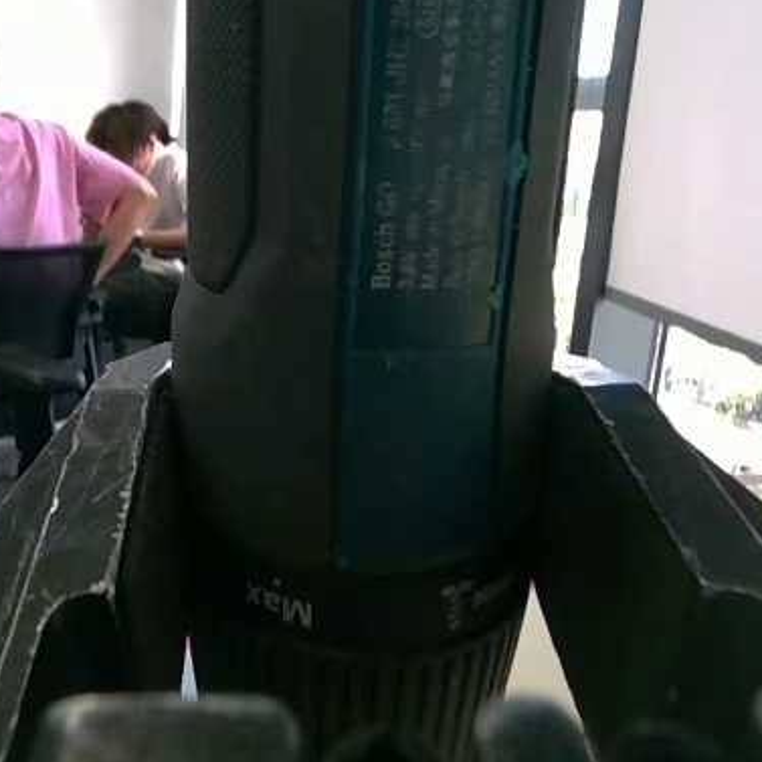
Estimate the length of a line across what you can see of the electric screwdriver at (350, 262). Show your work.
Actual span ~ 3.2 cm
Endpoints: (191, 248), (551, 281)
Span in the image = sqrt((551 - 191)**2 + (281 - 248)**2) = 362 px
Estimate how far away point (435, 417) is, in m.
0.069
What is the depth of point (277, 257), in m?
0.065
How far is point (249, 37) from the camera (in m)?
0.063
